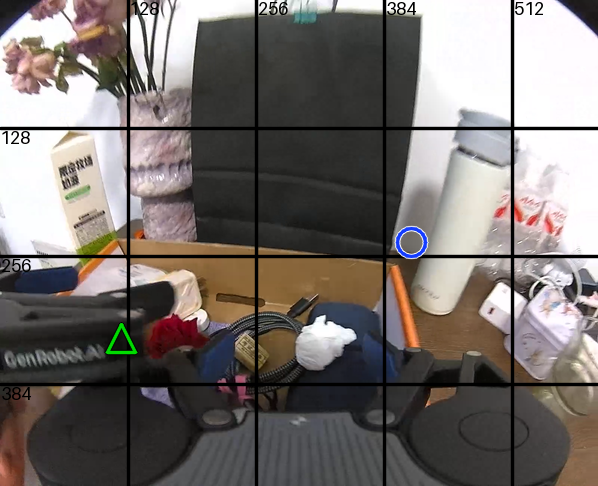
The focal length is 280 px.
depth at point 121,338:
7.0 cm
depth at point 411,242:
42.1 cm
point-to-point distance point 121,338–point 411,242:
42.7 cm
